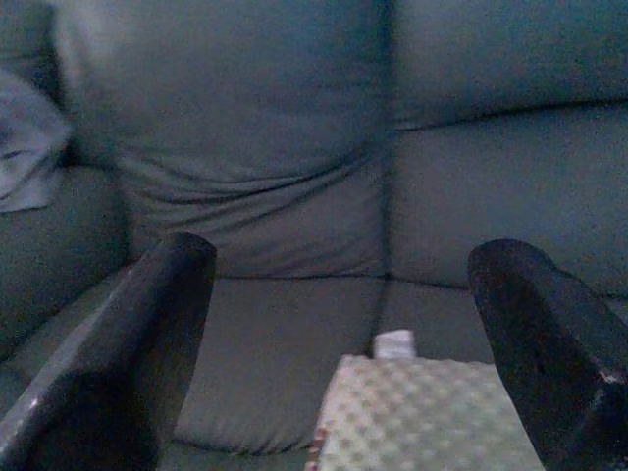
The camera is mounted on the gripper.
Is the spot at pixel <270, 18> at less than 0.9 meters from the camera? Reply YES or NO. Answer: YES.
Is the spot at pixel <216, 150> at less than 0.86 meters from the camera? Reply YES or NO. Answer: YES.
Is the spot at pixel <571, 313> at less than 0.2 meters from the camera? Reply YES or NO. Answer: YES.
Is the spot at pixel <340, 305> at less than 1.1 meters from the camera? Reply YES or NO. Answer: YES.
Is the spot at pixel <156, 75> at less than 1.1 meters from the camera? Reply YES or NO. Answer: YES.
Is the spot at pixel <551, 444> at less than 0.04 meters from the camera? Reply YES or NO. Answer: NO.
